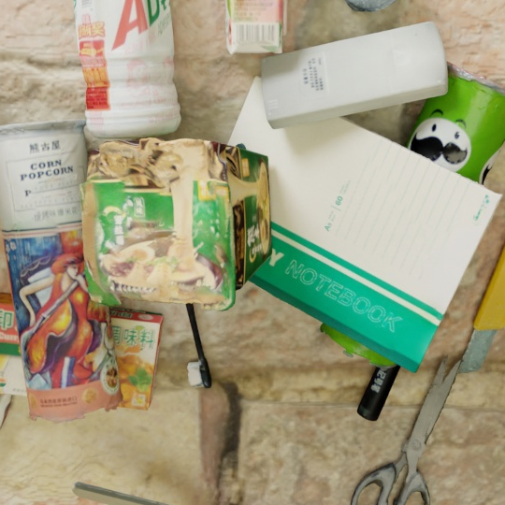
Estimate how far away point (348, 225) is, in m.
0.64
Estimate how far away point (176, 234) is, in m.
0.57
